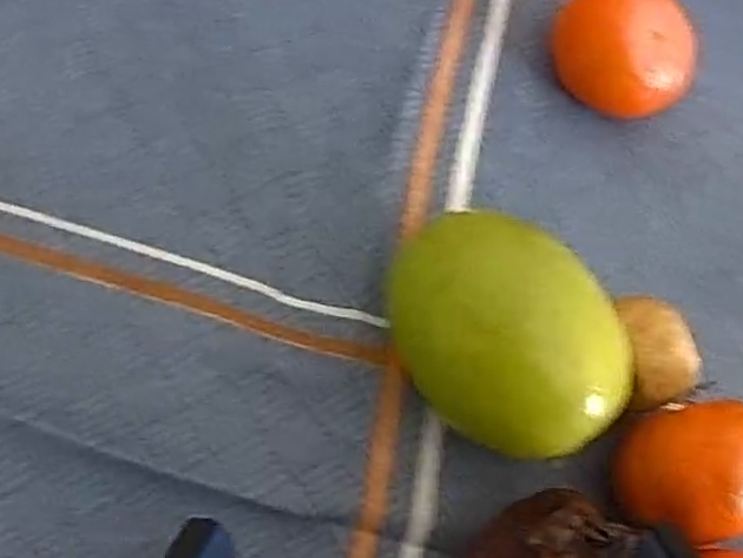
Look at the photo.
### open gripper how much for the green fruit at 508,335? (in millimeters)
48 millimeters

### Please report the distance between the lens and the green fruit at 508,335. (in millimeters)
119 millimeters

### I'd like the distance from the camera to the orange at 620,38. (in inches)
6.0 inches

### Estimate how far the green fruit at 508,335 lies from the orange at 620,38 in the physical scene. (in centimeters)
8.2 centimeters

